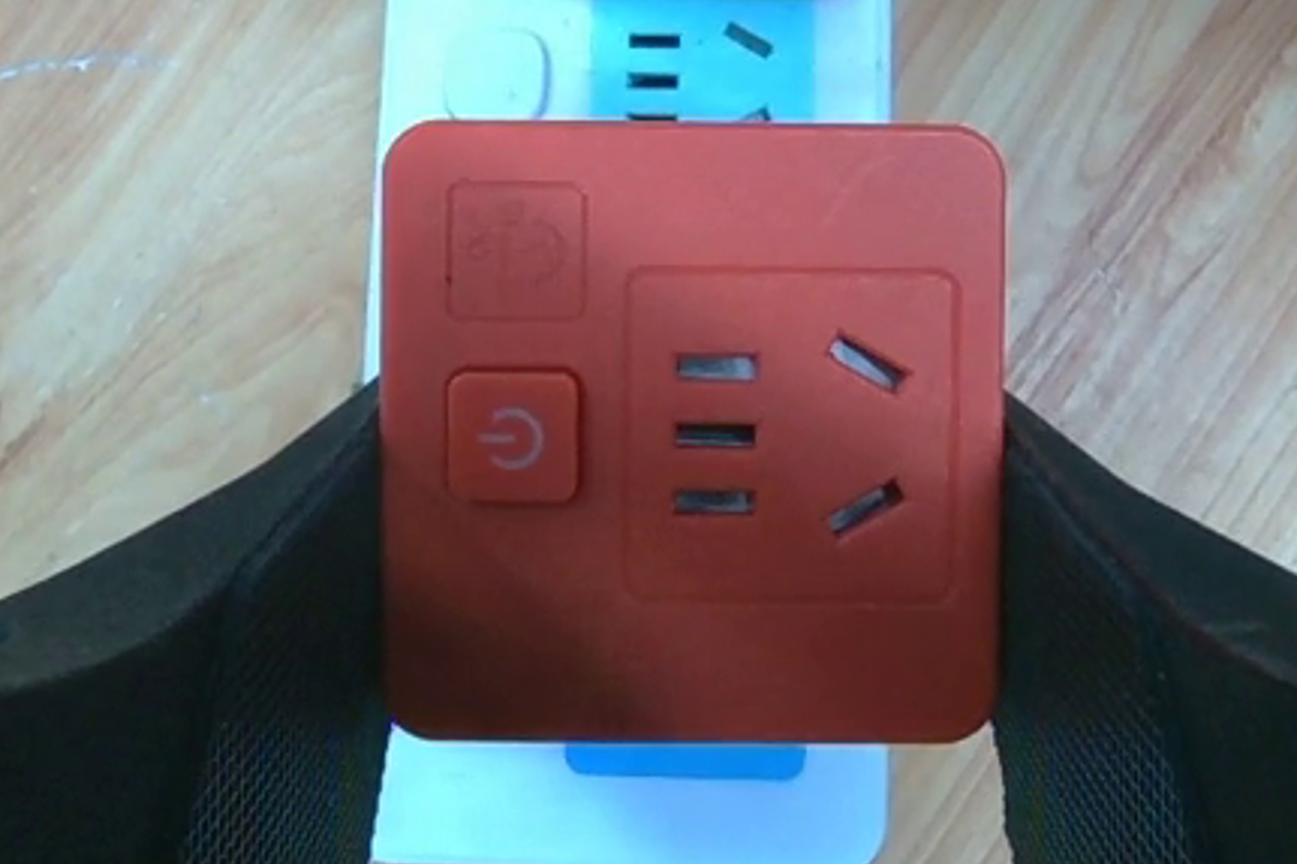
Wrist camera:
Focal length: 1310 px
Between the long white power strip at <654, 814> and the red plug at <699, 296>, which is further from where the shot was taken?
It's the long white power strip.

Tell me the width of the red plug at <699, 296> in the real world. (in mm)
About 58 mm.

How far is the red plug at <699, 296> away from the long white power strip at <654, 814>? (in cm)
Best guess: 9.3 cm.

